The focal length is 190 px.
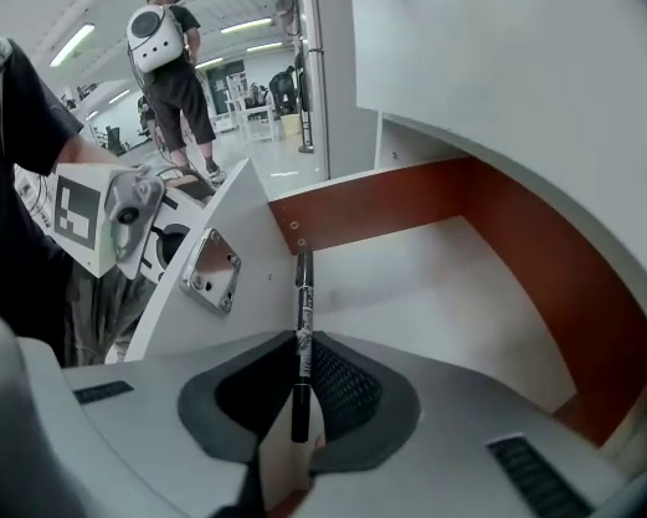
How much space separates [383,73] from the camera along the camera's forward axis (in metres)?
0.094

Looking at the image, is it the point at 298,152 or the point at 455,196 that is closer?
the point at 455,196

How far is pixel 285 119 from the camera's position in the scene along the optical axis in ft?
7.374

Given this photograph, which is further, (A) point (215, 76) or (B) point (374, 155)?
(A) point (215, 76)

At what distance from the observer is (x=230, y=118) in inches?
128.15

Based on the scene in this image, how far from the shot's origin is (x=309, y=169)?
1.280 metres

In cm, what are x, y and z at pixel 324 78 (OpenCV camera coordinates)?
(2.4, -80.5, 63.0)

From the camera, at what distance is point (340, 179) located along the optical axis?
197 mm

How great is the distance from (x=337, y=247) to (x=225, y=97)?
18.201ft

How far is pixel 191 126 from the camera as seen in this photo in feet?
3.336

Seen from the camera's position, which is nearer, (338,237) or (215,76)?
(338,237)

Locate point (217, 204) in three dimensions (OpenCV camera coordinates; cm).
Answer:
(-7.1, -3.6, 11.1)

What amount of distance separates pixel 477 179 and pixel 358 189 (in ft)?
0.537

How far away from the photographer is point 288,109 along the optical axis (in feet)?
12.152

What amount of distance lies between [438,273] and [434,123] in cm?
18.5

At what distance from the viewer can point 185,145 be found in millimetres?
1077

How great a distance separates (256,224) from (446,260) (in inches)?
8.95

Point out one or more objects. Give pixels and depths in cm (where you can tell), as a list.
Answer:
- black pen (304,296): 12.2 cm
- drawer (443,286)
